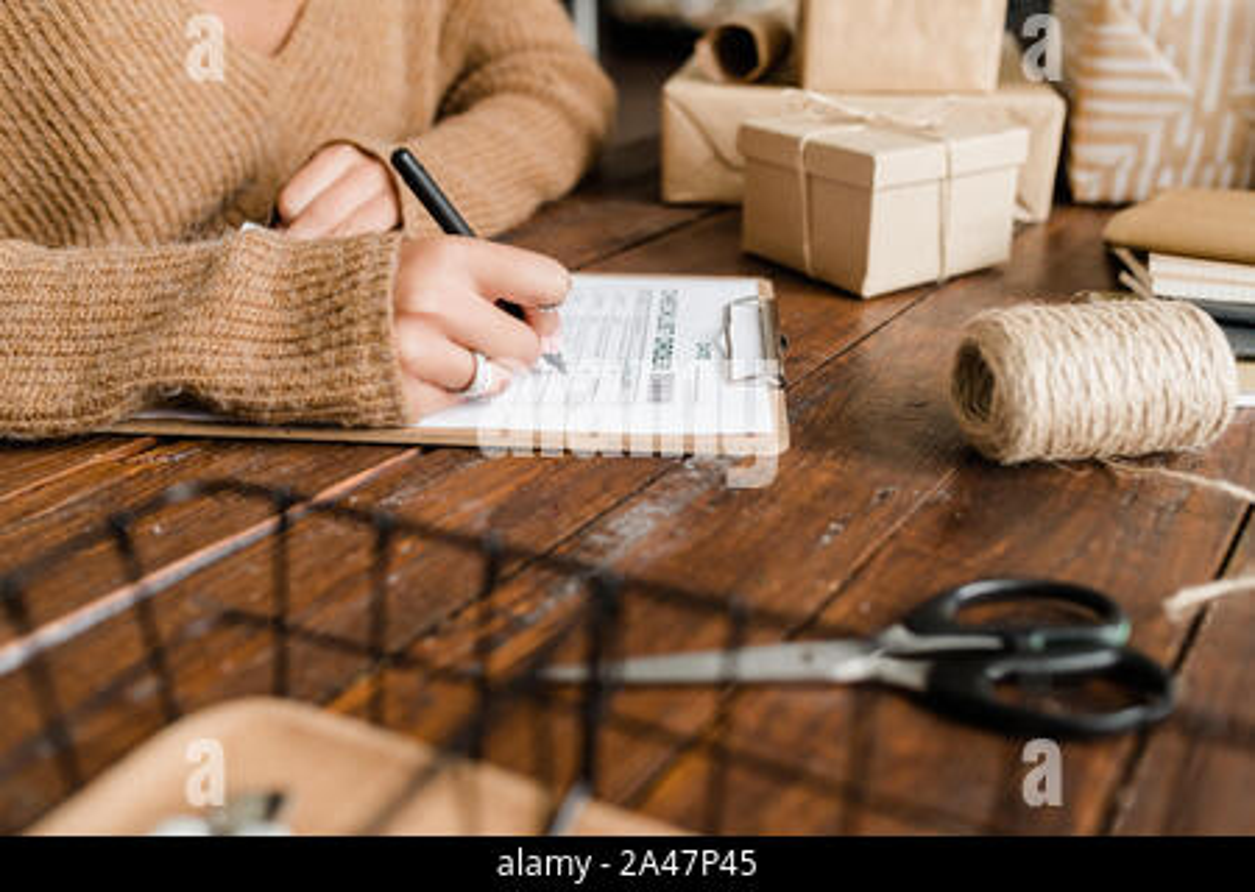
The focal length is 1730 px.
The clipboard length, in inches? Return JSON. Answer: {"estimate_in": 11.6}
How long is the white checklist paper @ (606, 383) at its longest point, in inches? Return JSON. Answer: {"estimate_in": 11.1}
how long the jute twine string @ (1100, 394) is, in inches? Return JSON. Answer: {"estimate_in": 4.9}
Taking depth into account, what's the distance between the white checklist paper @ (606, 383) and the scissors @ (955, 659), in inches? Return JSON. Answer: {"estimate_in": 9.3}
So which is further, the kraft paper gift box @ (734, 104) or the white checklist paper @ (606, 383)? Return JSON. Answer: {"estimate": "kraft paper gift box"}
